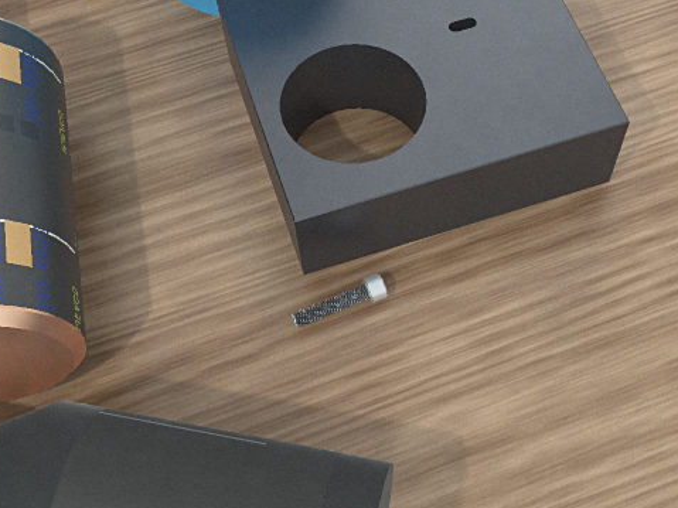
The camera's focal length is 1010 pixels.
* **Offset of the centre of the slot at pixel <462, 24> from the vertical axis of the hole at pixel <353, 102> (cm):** 5.2cm
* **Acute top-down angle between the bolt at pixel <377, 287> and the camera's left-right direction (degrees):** 23 degrees
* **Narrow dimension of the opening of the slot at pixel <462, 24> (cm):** 0.5cm
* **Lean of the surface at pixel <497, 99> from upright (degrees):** 90 degrees
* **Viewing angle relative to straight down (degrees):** 29 degrees
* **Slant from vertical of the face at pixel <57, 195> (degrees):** 18 degrees
